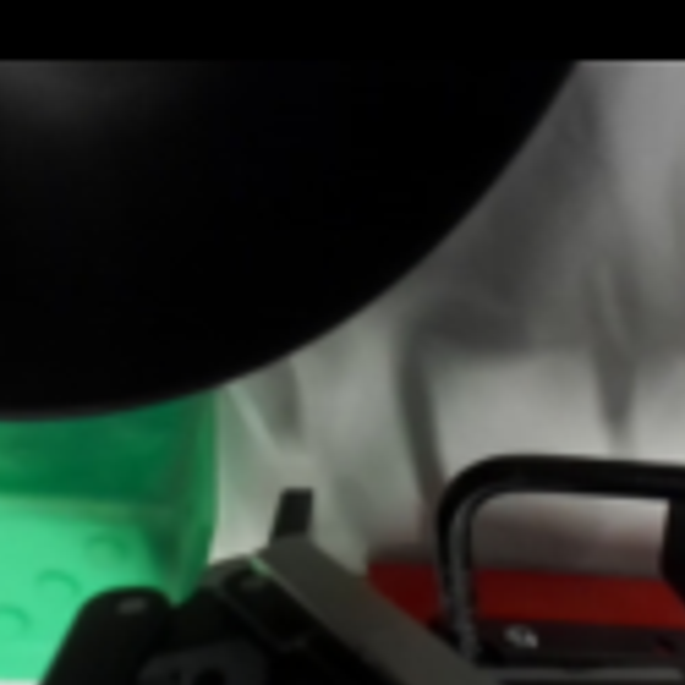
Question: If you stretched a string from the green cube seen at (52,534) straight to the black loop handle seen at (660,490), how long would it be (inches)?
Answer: 4.8

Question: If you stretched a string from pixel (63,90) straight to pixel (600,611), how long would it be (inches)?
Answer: 7.5

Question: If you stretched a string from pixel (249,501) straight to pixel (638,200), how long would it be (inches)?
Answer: 5.0

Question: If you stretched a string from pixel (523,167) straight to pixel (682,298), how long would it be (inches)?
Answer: 2.1

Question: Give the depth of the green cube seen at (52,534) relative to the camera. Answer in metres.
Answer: 0.128

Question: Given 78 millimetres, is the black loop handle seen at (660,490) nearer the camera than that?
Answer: No.

